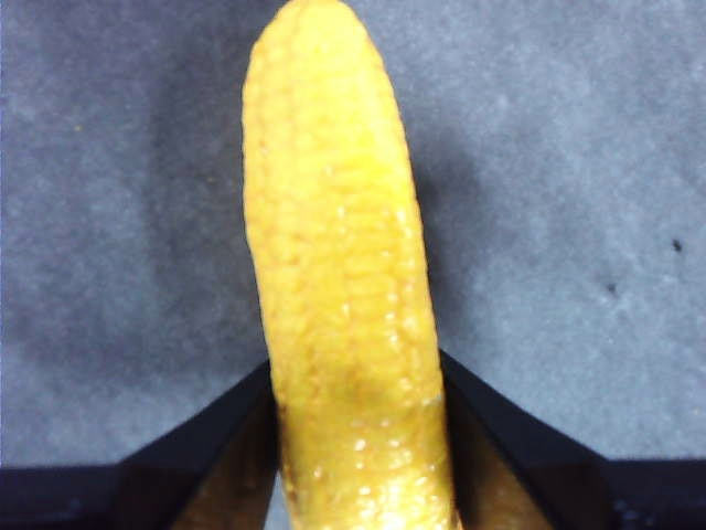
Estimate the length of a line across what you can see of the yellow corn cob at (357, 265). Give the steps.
Physical span ≈ 3.5 cm
Edge pixels: (257, 279), (424, 257)
Span in the image = √((424 - 257)² + (279 - 257)²) = 168 px
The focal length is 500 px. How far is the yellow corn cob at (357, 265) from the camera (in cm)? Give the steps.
Depth = focal length · physical span / span in the image = 500 · 3.5 / 168 = 10.4 cm
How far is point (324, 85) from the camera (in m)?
0.10
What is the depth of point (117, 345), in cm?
13.5
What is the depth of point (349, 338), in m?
0.10
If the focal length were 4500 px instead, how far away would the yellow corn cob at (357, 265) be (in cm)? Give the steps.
Depth = focal length · physical span / span in the image = 4500 · 3.5 / 168 = 93.8 cm
